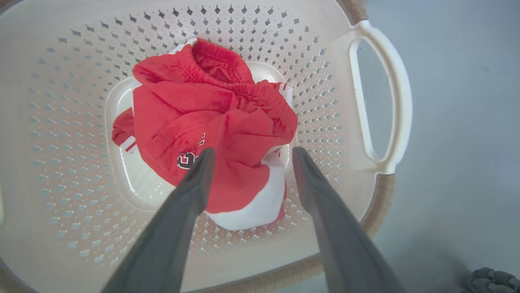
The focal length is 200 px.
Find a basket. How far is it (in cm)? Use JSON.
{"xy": [61, 101], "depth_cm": 19.2}
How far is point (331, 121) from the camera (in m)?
0.225
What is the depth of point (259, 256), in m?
0.169
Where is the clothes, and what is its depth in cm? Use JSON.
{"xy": [211, 110], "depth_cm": 21.2}
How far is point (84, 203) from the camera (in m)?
0.202
